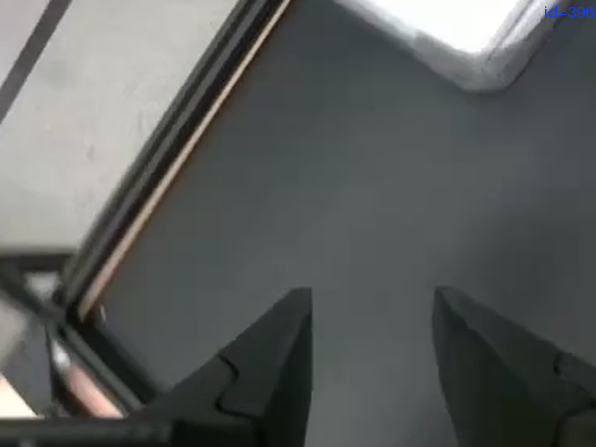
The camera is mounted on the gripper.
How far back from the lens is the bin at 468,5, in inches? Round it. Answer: About 13 inches.
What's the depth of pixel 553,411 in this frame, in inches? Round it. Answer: About 2 inches.
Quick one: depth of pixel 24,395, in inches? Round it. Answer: About 17 inches.
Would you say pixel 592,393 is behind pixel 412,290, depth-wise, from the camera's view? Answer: No.
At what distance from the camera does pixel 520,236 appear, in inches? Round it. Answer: About 13 inches.
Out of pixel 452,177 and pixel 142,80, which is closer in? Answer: Pixel 452,177.
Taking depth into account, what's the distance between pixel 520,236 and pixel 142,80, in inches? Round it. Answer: About 49 inches.
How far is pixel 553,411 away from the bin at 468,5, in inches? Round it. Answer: About 12 inches.
